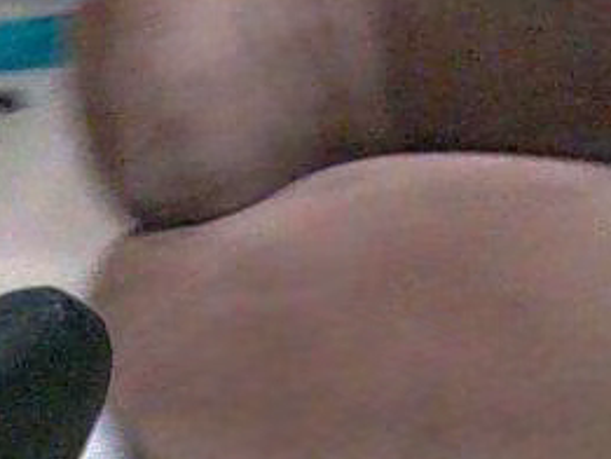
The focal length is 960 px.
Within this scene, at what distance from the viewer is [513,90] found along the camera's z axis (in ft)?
3.166

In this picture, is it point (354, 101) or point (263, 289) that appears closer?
point (263, 289)

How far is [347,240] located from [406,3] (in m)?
0.264

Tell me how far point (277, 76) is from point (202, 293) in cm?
25.1

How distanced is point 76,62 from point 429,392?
1.527 ft

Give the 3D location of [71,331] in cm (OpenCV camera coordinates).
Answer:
(-2.3, 1.0, 9.4)

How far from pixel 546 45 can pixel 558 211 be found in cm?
17.4

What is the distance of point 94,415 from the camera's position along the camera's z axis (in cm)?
9.7

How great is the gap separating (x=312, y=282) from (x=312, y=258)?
0.040 m

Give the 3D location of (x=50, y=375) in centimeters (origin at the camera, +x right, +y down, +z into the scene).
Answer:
(-2.3, 1.3, 8.4)

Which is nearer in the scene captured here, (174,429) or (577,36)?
(174,429)

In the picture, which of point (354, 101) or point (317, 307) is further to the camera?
point (354, 101)

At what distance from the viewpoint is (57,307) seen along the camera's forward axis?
9.6cm

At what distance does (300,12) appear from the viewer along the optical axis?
0.959 meters

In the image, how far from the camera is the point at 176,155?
3.030 feet

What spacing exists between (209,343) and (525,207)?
326 mm

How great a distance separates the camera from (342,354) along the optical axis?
737 millimetres

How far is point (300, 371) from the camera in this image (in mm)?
733

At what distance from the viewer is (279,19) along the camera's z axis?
0.952 meters

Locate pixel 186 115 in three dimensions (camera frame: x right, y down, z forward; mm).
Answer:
(-113, -107, 916)

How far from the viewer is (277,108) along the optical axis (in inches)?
38.26
